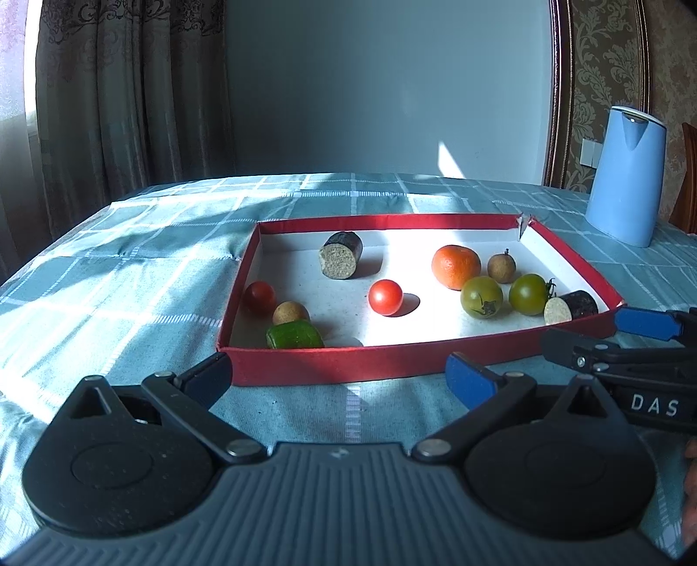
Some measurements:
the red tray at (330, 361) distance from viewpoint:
17 cm
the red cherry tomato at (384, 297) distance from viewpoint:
23 cm
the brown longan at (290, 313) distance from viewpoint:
21 cm
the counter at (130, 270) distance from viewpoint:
31 cm
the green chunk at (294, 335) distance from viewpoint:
18 cm
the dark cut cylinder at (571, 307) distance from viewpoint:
20 cm
